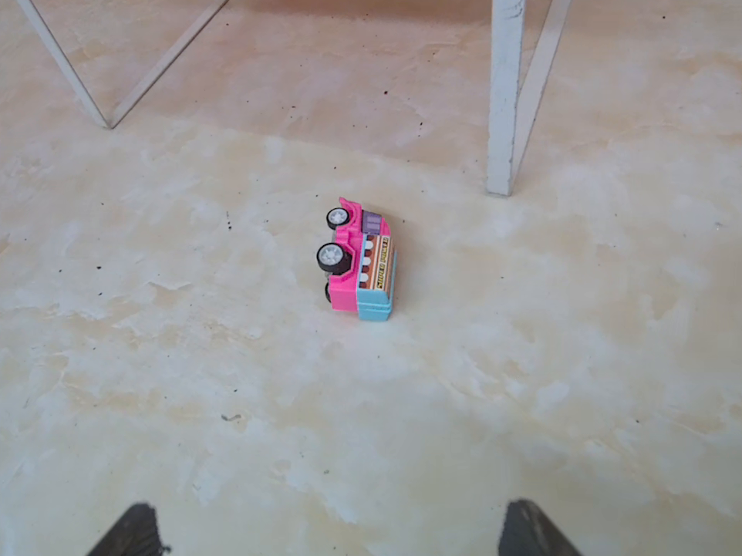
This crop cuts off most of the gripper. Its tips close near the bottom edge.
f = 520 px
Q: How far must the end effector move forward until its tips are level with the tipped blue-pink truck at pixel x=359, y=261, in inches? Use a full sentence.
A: The fingertips would come level with the tipped blue-pink truck at pixel x=359, y=261 after a forward move of 5.6 in.
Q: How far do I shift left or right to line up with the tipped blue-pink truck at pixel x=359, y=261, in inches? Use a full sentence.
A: Lining my fingers up with the tipped blue-pink truck at pixel x=359, y=261 takes a sideways move of 0.6 in to the right.
